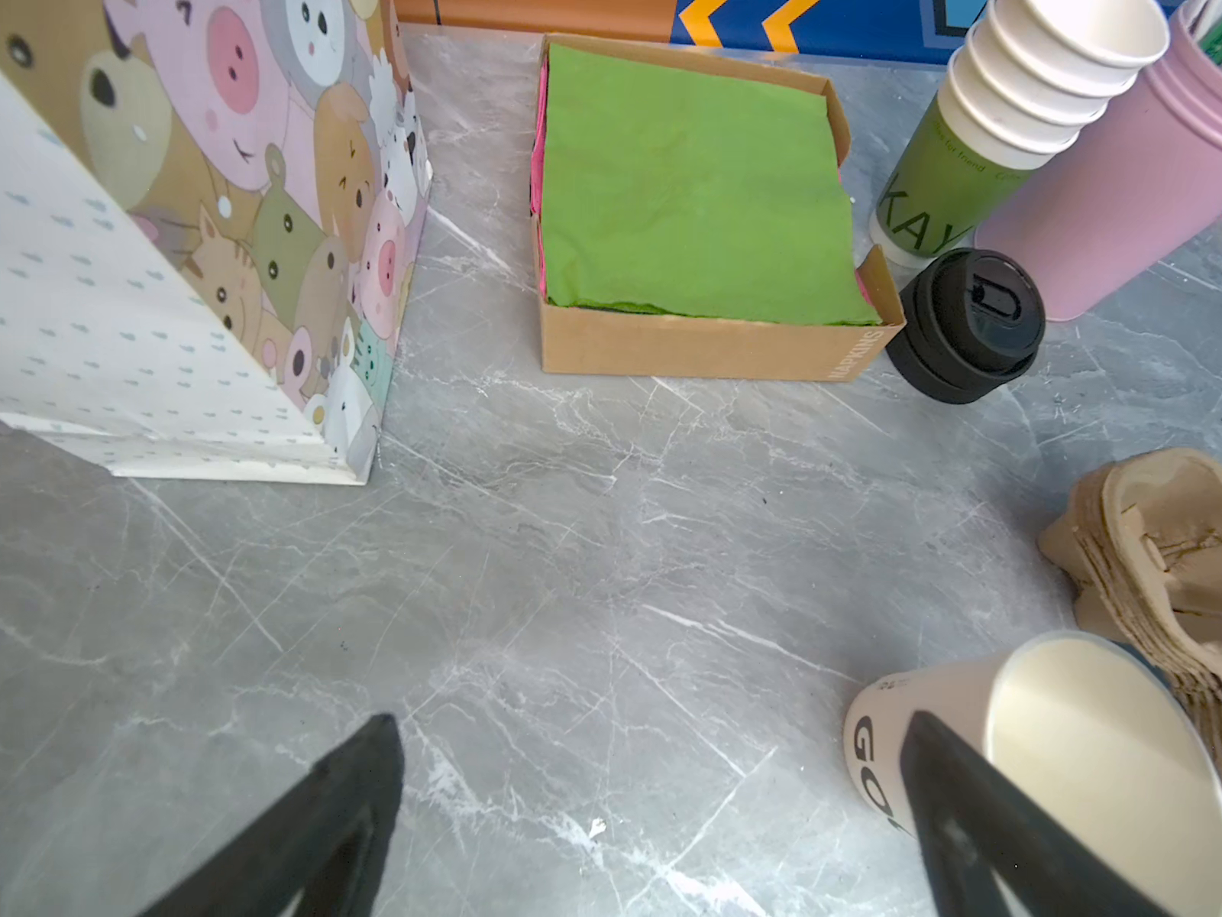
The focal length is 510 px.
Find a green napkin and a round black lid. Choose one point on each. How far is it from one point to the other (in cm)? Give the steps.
Green napkin: pixel (696, 205), depth ≈ 31.1 cm
Round black lid: pixel (986, 297), depth ≈ 32.2 cm
Offset across the image ≈ 18.9 cm
Depth offset = 32.2 − 31.1 = 1.1 cm
Straight-line distance = √(offset across the image² + depth offset²) = √(18.9² + 1.1²) = 18.9 cm
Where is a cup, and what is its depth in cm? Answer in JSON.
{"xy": [1062, 711], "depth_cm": 21.0}
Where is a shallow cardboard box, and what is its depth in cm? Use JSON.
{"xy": [593, 341], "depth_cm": 27.8}
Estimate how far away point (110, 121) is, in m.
0.11
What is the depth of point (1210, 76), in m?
0.28
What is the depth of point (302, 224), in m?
0.18
